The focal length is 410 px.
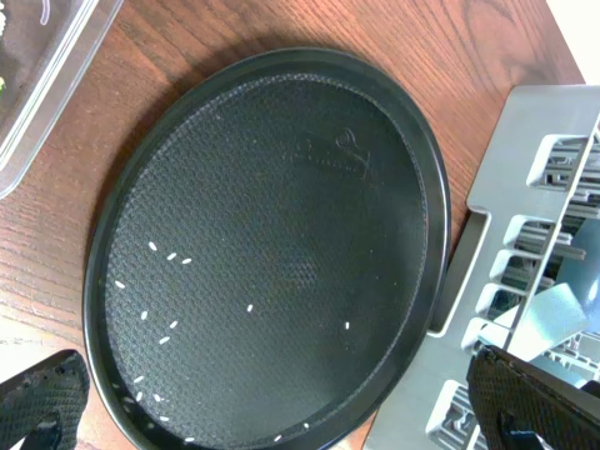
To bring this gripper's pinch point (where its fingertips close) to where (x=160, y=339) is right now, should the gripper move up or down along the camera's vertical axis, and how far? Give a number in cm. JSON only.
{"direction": "down", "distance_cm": 4.8}

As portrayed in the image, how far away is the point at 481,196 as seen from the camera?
18.77 inches

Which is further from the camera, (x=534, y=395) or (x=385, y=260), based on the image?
(x=385, y=260)

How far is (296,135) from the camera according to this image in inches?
12.67

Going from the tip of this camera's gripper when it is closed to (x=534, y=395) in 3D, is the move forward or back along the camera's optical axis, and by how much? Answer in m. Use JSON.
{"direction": "back", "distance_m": 0.021}

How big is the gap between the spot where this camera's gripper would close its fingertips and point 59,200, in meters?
0.202

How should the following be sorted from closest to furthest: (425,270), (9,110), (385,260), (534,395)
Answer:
(534,395) → (9,110) → (385,260) → (425,270)

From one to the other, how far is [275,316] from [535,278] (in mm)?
261

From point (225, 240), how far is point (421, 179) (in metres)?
0.222

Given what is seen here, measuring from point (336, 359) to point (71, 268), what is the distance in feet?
0.850

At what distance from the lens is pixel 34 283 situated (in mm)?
234

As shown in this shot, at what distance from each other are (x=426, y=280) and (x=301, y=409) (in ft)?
0.631

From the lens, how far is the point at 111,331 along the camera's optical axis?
26.2cm

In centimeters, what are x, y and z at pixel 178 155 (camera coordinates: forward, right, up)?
(26.6, -8.1, 4.6)

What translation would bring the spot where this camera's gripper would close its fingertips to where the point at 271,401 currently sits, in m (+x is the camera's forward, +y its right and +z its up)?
(0.266, -0.020, -0.124)

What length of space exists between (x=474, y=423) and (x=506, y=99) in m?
0.368

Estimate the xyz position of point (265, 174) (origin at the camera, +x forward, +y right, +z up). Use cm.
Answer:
(31.1, -2.7, 3.9)

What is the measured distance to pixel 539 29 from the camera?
514mm

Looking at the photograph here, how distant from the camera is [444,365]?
0.428m

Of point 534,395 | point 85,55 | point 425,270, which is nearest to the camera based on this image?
point 534,395

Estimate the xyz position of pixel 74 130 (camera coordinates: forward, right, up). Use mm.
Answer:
(232, -133, 56)

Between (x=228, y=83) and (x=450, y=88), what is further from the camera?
(x=450, y=88)

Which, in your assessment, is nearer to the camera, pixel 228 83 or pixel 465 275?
pixel 228 83

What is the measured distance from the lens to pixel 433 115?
0.425 m

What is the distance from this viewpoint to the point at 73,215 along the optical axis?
0.240 meters

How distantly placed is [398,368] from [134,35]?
0.396m

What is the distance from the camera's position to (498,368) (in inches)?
3.39
